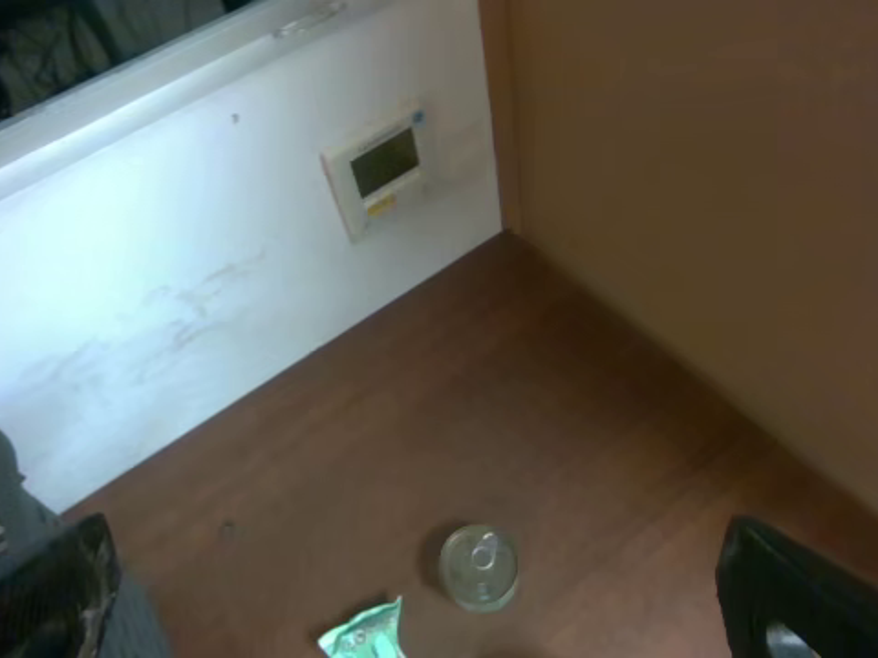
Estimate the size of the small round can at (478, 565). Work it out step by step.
True span ≈ 7.7 cm
Edges: (478, 525), (478, 611)
Apparent span = 611 − 525 = 86 px
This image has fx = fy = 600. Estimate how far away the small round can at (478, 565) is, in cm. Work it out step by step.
Depth = focal length × true span / apparent span = 600 × 7.7 / 86 = 53.7 cm
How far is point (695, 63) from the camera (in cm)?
45.2
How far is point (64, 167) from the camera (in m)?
0.47
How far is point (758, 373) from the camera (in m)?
0.59
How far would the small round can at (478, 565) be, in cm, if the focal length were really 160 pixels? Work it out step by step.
Depth = focal length × true span / apparent span = 160 × 7.7 / 86 = 14.3 cm
